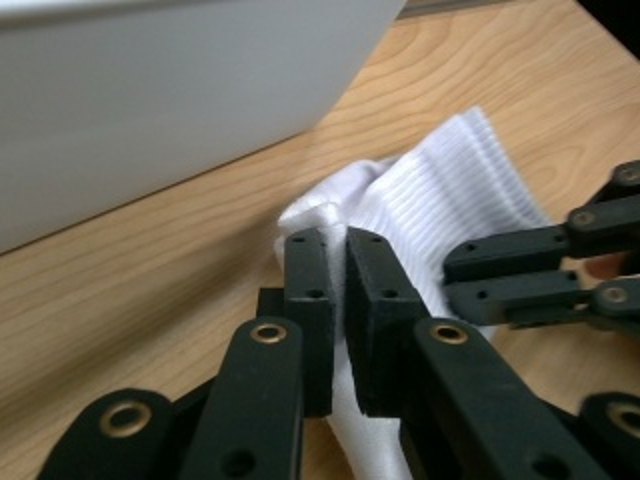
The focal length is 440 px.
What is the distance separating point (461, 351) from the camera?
69mm

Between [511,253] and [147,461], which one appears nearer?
[147,461]

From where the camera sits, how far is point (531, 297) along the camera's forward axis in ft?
0.67

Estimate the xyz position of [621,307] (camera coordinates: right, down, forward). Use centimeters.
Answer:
(11.9, 2.7, 18.0)

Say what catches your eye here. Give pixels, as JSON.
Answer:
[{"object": "sock", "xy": [457, 201]}]

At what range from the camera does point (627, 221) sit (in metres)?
0.20

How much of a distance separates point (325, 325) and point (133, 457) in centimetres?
4.1

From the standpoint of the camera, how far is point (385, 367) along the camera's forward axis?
0.271 ft

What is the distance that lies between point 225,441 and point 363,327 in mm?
41

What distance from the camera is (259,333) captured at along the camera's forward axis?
7.3 cm

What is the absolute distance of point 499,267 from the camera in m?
0.23

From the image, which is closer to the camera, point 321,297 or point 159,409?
point 159,409

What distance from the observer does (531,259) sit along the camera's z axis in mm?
219

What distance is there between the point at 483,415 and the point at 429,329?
2.0 cm

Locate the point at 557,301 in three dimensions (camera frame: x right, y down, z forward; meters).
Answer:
(0.108, 0.028, 0.205)

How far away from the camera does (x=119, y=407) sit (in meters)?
0.06

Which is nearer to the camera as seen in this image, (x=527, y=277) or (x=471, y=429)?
(x=471, y=429)
